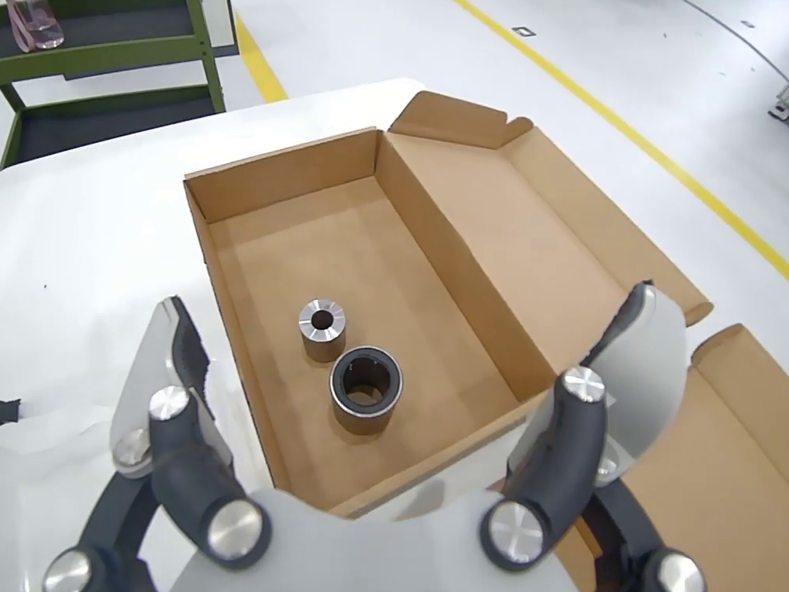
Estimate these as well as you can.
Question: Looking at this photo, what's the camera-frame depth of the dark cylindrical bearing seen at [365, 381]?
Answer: 29.6 cm.

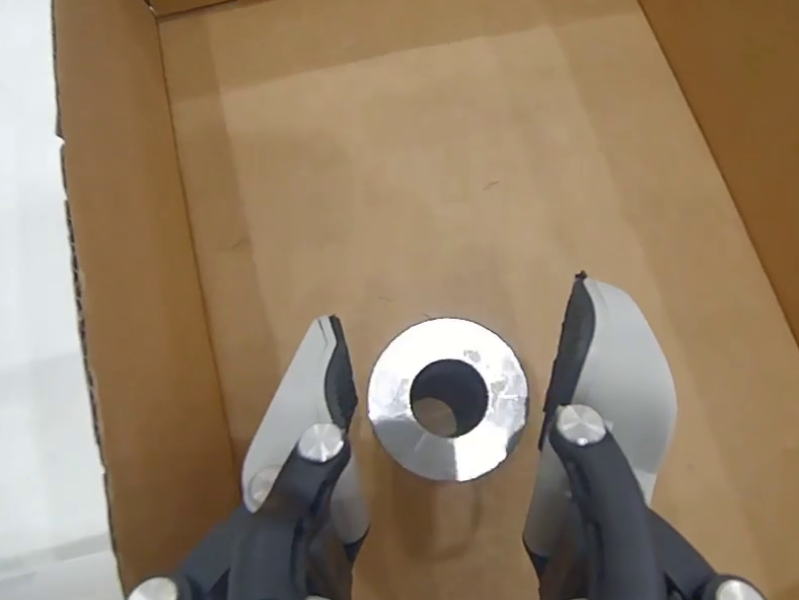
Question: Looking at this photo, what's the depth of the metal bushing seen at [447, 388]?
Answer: 12.2 cm.

